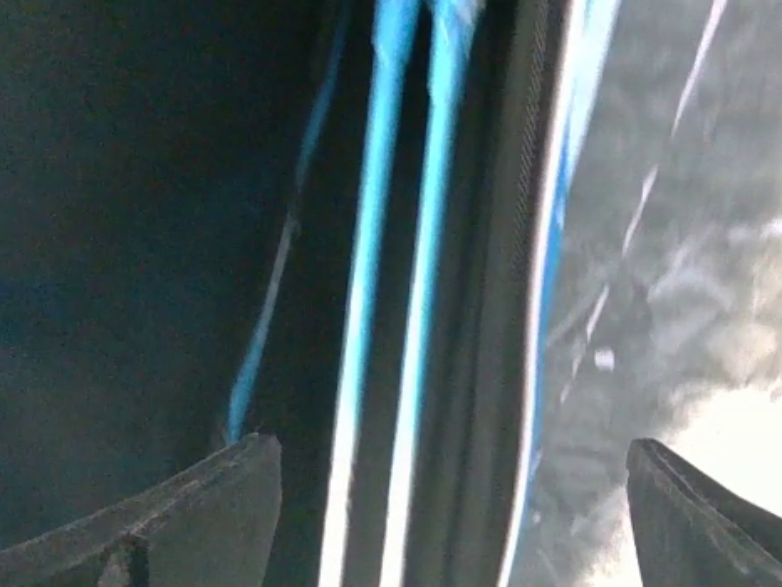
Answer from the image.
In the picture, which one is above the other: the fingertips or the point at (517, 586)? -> In the picture, the fingertips are above the point at (517, 586).
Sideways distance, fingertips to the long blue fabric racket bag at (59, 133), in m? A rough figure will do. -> 0.10 m to the left.
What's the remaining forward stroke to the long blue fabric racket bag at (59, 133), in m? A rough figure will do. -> 0.08 m or so.
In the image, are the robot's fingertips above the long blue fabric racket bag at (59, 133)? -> No.
